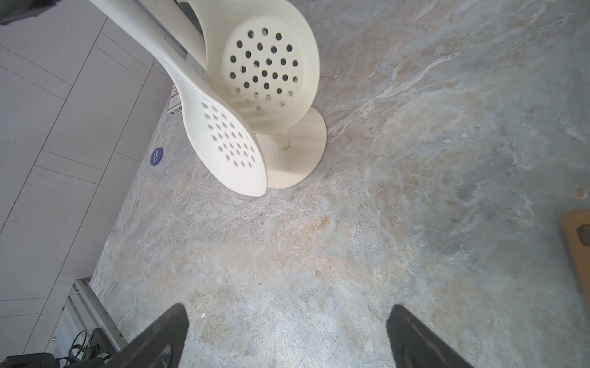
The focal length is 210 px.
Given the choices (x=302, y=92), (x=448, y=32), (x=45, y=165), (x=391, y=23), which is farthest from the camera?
(x=45, y=165)

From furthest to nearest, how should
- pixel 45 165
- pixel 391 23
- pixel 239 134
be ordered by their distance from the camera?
pixel 45 165 → pixel 391 23 → pixel 239 134

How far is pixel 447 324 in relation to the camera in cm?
19.1

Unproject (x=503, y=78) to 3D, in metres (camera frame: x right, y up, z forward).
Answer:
(0.234, 0.117, 0.223)

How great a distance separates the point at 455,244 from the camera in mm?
204

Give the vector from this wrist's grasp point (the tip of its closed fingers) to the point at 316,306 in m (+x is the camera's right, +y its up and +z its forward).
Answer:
(0.037, -0.077, 0.158)

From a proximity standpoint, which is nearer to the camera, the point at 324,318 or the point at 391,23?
the point at 324,318

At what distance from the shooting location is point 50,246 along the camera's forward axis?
1.778 ft

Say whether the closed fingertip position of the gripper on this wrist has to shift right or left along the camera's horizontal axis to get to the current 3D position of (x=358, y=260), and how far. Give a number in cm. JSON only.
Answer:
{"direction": "right", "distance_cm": 8.5}

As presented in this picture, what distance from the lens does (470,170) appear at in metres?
0.215

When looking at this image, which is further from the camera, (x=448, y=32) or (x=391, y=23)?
(x=391, y=23)

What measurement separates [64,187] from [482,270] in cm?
84.6

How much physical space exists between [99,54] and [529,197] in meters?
0.865

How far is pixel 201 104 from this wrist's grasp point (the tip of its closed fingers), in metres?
0.163

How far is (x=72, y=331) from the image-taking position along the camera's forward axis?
1.684 feet

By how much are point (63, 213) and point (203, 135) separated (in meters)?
0.629

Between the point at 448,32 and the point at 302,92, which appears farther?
the point at 448,32

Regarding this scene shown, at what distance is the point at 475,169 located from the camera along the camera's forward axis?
8.40 inches

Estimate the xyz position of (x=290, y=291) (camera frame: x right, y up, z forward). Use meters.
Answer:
(0.007, -0.120, 0.275)

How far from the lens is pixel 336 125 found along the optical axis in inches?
12.21

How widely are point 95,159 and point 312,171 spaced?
643mm

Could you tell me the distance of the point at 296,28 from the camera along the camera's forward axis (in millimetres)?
179

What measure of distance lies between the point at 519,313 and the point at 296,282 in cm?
20.8

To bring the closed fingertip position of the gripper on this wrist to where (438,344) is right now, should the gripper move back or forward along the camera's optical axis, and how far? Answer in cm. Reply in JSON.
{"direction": "back", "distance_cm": 2.8}

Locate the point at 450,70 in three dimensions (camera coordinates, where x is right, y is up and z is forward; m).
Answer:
(0.201, 0.142, 0.252)

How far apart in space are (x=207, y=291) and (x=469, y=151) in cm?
39.9

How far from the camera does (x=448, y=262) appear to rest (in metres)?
0.203
